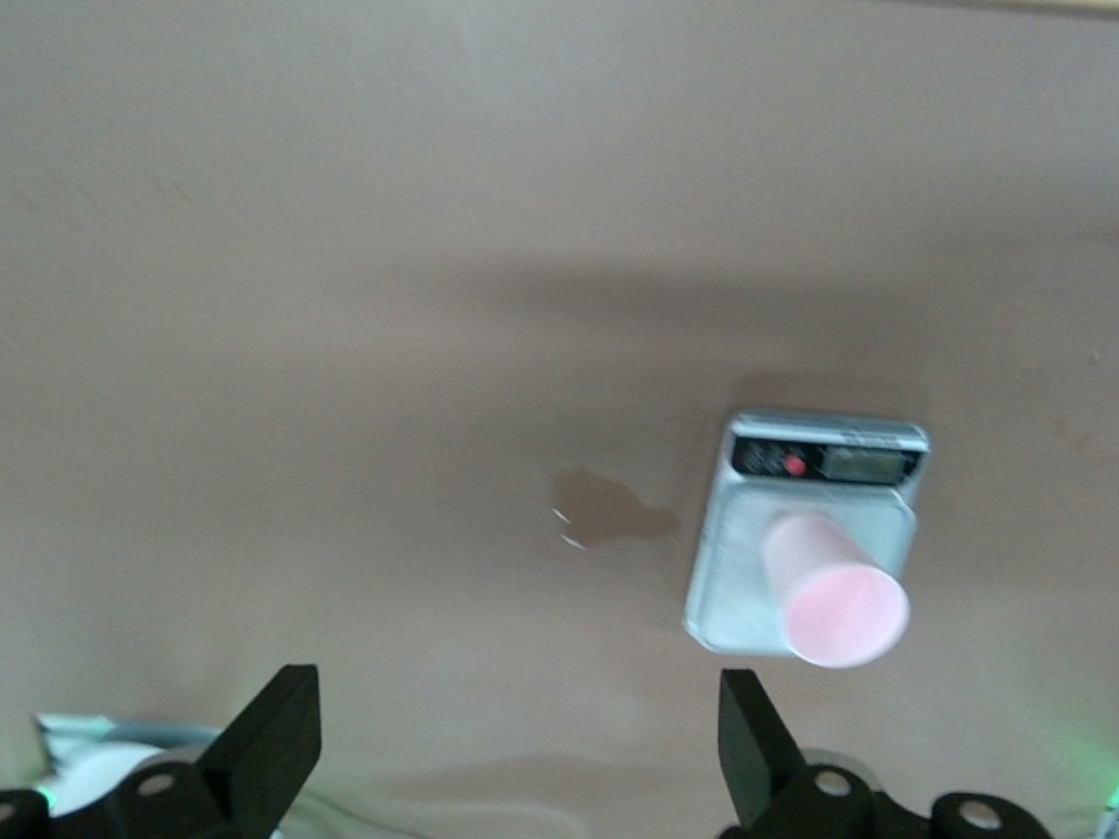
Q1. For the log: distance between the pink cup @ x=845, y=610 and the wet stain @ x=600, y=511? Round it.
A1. 0.18 m

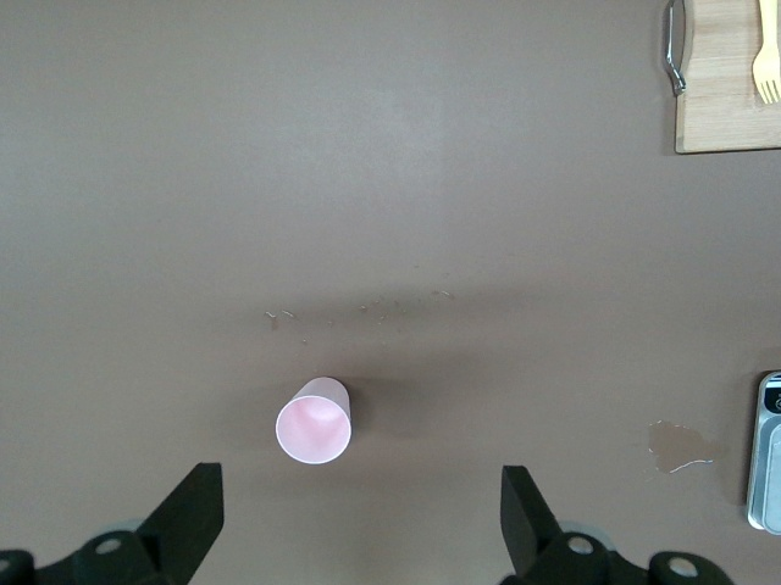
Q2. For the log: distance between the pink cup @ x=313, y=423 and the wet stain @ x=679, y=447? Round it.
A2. 0.44 m

